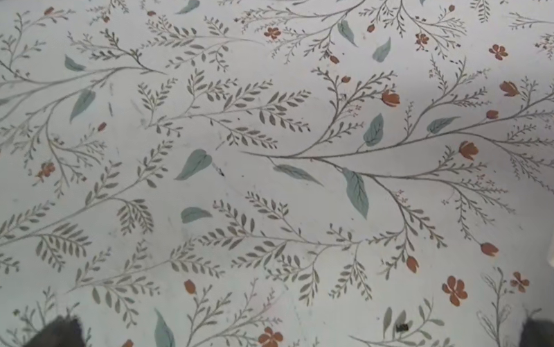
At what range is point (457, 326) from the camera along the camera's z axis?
0.32 metres

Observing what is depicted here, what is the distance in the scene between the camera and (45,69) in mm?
428

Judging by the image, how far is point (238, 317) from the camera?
0.33 meters

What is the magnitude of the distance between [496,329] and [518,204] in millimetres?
89

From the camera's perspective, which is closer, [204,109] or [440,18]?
[204,109]

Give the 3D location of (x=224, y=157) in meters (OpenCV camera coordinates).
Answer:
(-0.043, -0.015, 0.383)

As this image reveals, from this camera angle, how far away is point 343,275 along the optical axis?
340 mm

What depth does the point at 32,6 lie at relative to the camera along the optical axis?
18.29 inches

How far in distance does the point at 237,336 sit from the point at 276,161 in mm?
120

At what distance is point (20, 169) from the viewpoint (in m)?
0.39

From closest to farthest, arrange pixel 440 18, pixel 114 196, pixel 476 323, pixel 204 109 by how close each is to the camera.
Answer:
1. pixel 476 323
2. pixel 114 196
3. pixel 204 109
4. pixel 440 18

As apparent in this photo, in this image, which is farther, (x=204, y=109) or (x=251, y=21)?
(x=251, y=21)

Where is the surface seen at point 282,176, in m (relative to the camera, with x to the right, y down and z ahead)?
(0.004, 0.000, 0.373)

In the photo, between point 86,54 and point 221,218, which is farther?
point 86,54

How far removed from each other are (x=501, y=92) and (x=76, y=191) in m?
0.36

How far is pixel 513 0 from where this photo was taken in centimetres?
44.0

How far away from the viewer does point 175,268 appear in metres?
0.35

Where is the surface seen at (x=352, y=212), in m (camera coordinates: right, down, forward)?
(0.057, 0.025, 0.358)

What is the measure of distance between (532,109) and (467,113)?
57 mm

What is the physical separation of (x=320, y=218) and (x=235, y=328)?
0.09m

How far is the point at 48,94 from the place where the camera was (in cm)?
41.6

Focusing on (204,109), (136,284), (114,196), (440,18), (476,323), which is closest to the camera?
(476,323)

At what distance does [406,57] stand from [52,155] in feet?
1.02
